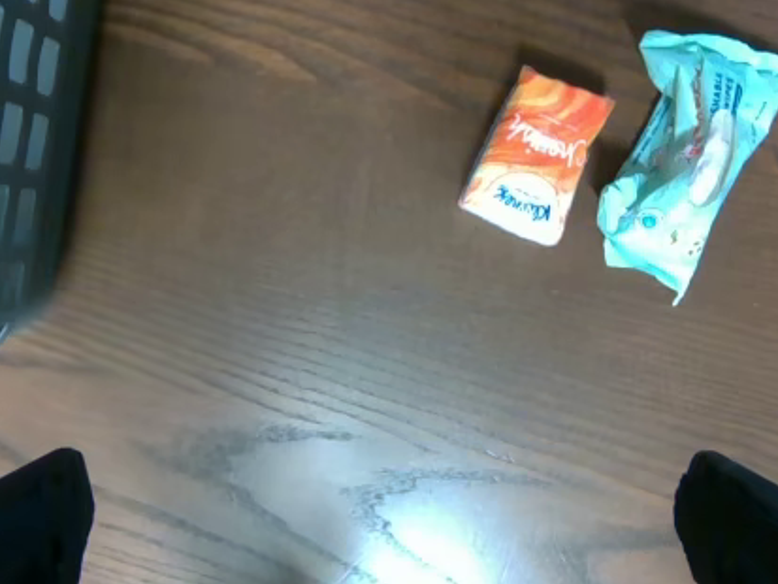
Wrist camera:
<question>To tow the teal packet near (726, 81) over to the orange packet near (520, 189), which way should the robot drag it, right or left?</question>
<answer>left</answer>
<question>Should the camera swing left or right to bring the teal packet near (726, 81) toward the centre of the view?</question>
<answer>right</answer>
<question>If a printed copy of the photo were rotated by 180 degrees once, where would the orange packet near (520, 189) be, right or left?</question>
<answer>left</answer>
